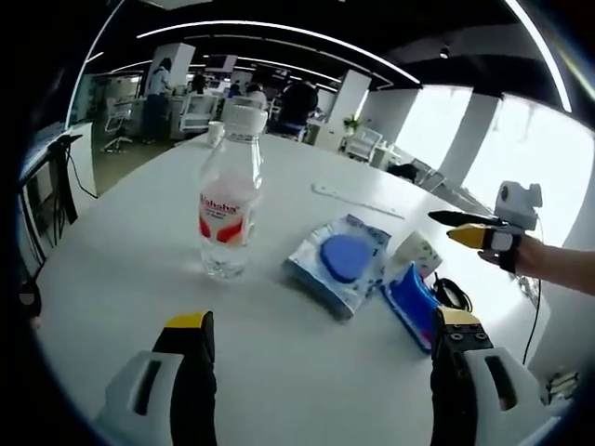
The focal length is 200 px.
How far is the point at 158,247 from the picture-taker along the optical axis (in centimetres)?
19.2

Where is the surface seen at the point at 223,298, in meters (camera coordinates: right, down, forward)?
(-0.099, 0.074, 0.183)

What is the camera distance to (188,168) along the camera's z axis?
377 millimetres

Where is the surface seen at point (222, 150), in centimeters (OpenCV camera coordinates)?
(-7.1, -5.9, 12.8)

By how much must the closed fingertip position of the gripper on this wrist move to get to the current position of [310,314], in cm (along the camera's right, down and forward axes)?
(-0.4, 4.6, 8.3)

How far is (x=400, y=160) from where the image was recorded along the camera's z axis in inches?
121.99

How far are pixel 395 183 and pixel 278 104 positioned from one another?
214.1 cm

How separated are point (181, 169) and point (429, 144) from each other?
3916mm

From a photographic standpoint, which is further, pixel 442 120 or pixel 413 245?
pixel 442 120

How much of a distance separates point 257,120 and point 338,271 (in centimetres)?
20.9

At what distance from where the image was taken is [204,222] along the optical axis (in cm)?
15.1

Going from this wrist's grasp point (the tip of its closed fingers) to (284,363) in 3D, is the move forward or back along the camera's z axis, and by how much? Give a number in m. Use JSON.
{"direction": "forward", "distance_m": 0.026}

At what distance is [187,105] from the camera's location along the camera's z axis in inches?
67.91

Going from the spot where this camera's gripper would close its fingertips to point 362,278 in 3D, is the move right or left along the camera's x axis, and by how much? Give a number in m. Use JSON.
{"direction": "right", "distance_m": 0.069}

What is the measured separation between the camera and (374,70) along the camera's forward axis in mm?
3788

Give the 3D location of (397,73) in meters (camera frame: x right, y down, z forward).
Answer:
(1.999, -3.842, 3.423)

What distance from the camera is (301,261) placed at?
0.250 meters

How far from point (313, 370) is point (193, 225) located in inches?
9.72

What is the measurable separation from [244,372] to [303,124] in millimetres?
2648

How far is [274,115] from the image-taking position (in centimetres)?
228.6

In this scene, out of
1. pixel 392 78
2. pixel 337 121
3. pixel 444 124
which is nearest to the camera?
pixel 444 124

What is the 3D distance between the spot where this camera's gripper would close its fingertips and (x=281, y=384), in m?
0.092

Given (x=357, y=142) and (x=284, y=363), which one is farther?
(x=357, y=142)

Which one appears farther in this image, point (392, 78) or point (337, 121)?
point (337, 121)

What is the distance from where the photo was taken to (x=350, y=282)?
0.259 metres

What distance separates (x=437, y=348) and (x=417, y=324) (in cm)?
19.7

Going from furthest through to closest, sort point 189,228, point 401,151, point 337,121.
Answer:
point 337,121 → point 401,151 → point 189,228
